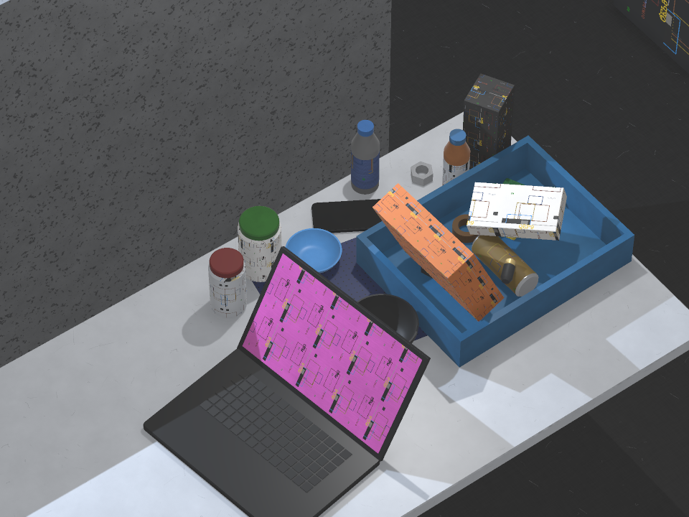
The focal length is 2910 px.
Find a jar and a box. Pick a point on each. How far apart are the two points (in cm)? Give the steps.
Jar: pixel (227, 282), depth ~ 511.4 cm
Box: pixel (517, 211), depth ~ 521.1 cm
Difference in the image plane ~ 53.0 cm
Depth difference = 521.1 - 511.4 = 9.7 cm
Distance = sqrt(difference in the image plane**2 + depth difference**2) = sqrt(53.0**2 + 9.7**2) = 53.9 cm
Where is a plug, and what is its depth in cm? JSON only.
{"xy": [508, 271], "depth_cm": 517.4}
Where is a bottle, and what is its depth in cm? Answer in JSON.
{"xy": [456, 156], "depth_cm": 529.7}
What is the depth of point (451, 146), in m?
5.292
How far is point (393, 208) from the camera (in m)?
5.109
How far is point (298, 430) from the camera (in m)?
5.027
